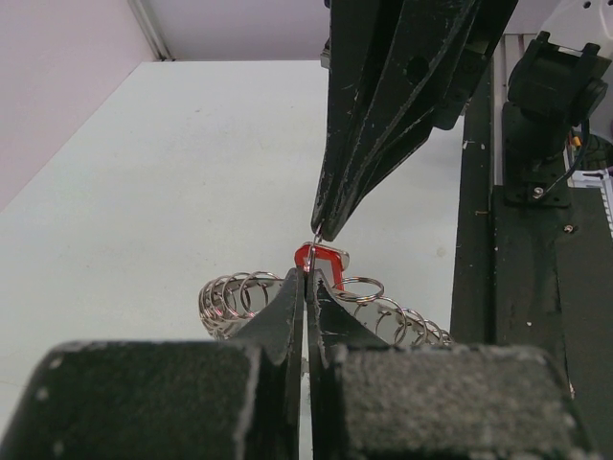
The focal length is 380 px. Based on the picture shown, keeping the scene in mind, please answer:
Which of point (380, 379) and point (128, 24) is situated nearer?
point (380, 379)

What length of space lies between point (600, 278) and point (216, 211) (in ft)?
1.512

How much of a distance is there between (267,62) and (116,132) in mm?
327

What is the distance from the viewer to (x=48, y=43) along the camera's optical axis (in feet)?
2.153

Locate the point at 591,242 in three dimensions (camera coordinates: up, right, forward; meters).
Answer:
(-0.011, 0.305, 0.401)

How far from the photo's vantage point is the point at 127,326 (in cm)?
44.6

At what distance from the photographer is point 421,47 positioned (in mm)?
123

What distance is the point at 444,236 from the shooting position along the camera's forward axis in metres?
0.449

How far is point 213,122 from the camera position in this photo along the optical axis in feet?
2.193

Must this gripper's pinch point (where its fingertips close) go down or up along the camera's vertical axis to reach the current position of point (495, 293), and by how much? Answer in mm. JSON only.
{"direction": "down", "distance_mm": 45}

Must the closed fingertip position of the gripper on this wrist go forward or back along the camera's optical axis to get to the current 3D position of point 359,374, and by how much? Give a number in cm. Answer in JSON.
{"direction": "back", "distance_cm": 11.6}

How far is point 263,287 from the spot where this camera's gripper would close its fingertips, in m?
0.032

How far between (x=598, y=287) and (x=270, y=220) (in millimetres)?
372

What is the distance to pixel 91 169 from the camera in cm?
64.6

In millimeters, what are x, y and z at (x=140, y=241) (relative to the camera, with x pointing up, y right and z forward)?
(-13, -239, 524)

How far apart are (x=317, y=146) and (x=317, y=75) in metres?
0.205

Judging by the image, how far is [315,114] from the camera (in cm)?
63.2

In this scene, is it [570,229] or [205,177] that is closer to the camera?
[570,229]

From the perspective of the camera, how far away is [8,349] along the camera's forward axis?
0.452m

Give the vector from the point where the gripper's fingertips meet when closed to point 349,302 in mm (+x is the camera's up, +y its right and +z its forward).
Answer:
(-14, 20, 20)

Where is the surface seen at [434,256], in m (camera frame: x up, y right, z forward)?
(-0.027, 0.145, 0.434)

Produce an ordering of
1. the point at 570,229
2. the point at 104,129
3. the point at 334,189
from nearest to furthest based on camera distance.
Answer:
1. the point at 334,189
2. the point at 570,229
3. the point at 104,129

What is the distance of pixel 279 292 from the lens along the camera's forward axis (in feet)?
0.386

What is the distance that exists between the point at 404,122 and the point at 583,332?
314 millimetres

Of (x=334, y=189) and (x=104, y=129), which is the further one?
(x=104, y=129)

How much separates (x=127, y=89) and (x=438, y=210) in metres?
0.696

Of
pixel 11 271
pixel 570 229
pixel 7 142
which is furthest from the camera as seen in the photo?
pixel 7 142
